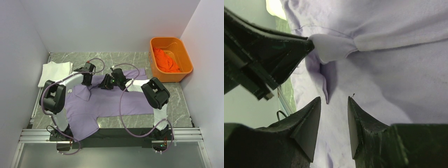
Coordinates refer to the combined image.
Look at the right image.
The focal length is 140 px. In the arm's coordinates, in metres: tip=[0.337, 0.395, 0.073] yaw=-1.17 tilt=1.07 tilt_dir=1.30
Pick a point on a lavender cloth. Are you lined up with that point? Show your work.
Lavender cloth: at (392, 70)
Spot straight below the gripper: (368, 90)
Offset right in the picture ≈ 0.032 m
Offset up in the picture ≈ 0.032 m
Picture right, in the arm's axes = (cos(yaw), sin(yaw)) = (cos(-1.17), sin(-1.17)) = (0.390, -0.921)
Picture up, in the arm's axes = (-sin(yaw), cos(yaw)) = (0.921, 0.390)
Move = offset right × picture right + offset up × picture up = 0.032 × (0.390, -0.921) + 0.032 × (0.921, 0.390) = (0.042, -0.017) m
Target = tip + move = (0.337, 0.395) + (0.042, -0.017) = (0.379, 0.378) m
Length of the move = √(0.042² + (-0.017)²) = 0.045 m
Lined up (within 0.02 m)? 0.045 ≥ 0.02, so no
